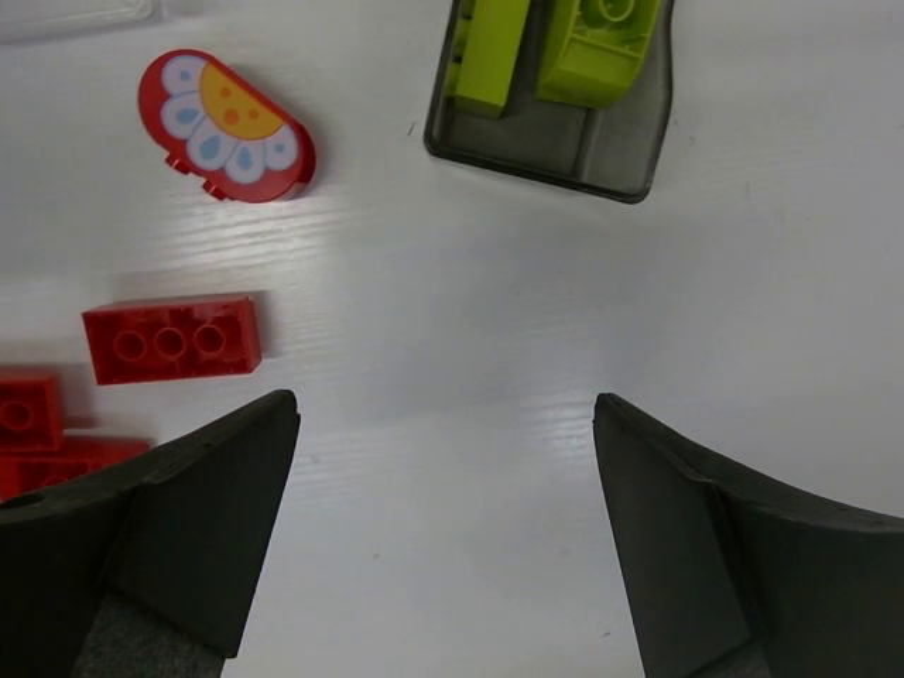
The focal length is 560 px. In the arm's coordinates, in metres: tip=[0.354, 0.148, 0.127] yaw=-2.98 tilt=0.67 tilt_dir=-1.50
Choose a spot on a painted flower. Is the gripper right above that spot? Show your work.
Painted flower: pixel (233, 133)
Where the gripper would land: (436, 325)
Error right in the image ~ -0.075 m
Error up in the image ~ 0.080 m
Image right, in the arm's axes = (cos(yaw), sin(yaw)) = (cos(-2.98), sin(-2.98)) = (-0.987, -0.161)
Image up, in the arm's axes = (-sin(yaw), cos(yaw)) = (0.161, -0.987)
Move = error right * image right + error up * image up = -0.075 * (-0.987, -0.161) + 0.080 * (0.161, -0.987) = (0.087, -0.067) m
Goal = tip + move = (0.354, 0.148) + (0.087, -0.067) = (0.441, 0.081) m
Length of the move = sqrt(0.087**2 + (-0.067)**2) = 0.110 m
Lined up (within 0.02 m)? 0.110 >= 0.02, so no
